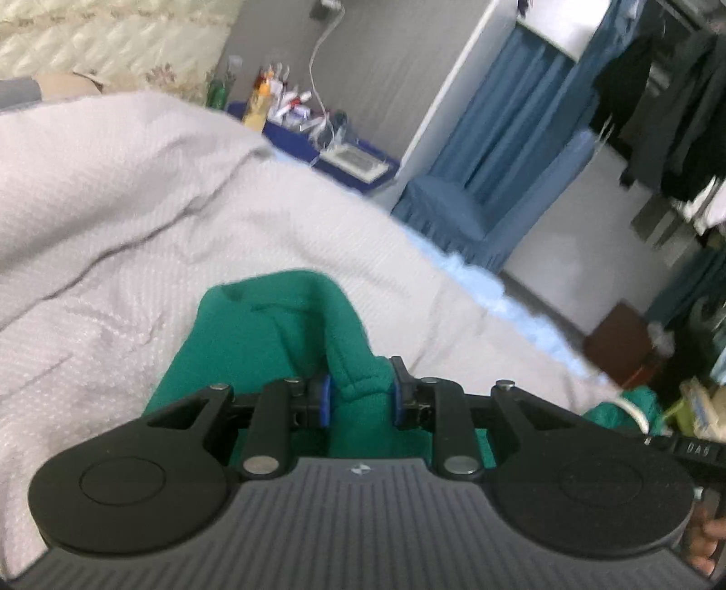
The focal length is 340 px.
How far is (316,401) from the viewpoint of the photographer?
9.6cm

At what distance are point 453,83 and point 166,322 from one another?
0.884 metres

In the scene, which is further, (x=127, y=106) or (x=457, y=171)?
(x=457, y=171)

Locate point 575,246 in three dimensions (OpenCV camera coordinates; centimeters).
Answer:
(113.2, -21.4, 155.2)

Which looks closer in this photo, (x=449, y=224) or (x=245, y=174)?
(x=245, y=174)

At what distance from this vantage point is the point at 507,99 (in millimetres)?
1312

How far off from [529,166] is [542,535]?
5.270ft

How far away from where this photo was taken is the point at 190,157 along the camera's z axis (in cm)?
22.0

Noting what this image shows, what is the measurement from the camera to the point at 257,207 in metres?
0.249

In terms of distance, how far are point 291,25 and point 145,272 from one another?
0.830 metres

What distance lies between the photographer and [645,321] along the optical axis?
148.5 cm

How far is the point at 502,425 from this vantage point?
0.078 metres

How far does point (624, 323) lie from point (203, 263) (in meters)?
2.040

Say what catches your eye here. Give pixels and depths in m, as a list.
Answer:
- cluttered blue side table [327,145]: 0.733 m
- grey textured blanket [136,218]: 0.185 m
- large green garment [282,327]: 0.161 m
- brown box [622,345]: 1.413 m

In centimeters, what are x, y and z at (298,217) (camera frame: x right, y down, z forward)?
(-5.2, -5.4, 25.9)

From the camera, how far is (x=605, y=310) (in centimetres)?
161.3

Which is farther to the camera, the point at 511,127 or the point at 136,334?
the point at 511,127

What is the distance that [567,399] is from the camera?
0.284m
